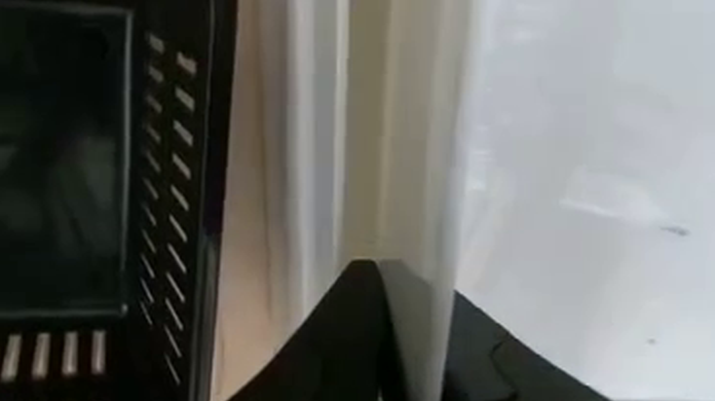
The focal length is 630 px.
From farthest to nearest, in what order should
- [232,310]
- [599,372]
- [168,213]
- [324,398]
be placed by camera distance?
[599,372], [232,310], [168,213], [324,398]

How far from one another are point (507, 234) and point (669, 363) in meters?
0.11

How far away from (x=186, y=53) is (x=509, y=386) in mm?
91

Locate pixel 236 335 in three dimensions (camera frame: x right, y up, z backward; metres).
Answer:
(-0.037, -0.042, -0.194)

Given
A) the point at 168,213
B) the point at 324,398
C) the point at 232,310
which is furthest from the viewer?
the point at 232,310

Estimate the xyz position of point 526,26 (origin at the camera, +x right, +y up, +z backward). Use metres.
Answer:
(0.052, 0.054, -0.196)

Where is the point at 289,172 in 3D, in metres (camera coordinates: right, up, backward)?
(-0.020, 0.008, -0.182)

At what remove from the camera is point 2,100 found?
0.15 m

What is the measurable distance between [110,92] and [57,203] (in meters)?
0.03

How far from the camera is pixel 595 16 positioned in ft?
0.66

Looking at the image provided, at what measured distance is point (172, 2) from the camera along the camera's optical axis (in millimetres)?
128

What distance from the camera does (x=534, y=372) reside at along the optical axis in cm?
6.8

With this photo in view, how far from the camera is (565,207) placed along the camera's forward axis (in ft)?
0.74

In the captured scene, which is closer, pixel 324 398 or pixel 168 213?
pixel 324 398

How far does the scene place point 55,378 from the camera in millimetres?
165

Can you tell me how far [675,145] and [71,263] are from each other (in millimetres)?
205

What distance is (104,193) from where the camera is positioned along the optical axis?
0.17 meters

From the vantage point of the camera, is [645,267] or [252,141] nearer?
[252,141]

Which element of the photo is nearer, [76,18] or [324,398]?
[324,398]

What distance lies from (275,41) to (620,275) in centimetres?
16.1

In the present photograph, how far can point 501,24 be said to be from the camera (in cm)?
19.3

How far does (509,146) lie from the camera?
210mm

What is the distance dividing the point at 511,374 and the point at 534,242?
166 mm
